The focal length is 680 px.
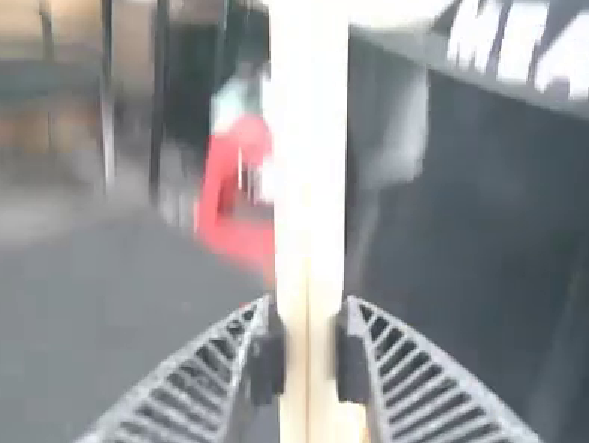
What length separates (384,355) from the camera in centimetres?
10.7

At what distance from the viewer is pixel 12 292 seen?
0.581 meters

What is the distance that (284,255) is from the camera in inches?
5.00

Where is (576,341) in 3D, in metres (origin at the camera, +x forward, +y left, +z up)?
(0.627, -0.266, -0.114)

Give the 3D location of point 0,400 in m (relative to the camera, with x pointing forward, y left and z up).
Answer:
(0.477, 0.195, -0.119)

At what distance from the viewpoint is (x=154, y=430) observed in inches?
3.66

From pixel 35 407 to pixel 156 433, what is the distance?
0.421 metres

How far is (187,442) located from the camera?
92mm

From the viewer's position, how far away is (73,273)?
61.1cm

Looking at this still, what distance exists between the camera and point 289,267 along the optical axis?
0.128 m

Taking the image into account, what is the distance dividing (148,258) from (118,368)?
0.494ft

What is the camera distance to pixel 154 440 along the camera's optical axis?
9.2 cm

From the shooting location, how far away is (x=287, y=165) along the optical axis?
12.1cm

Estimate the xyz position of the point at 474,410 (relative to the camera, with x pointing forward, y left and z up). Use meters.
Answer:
(0.095, -0.025, -0.027)
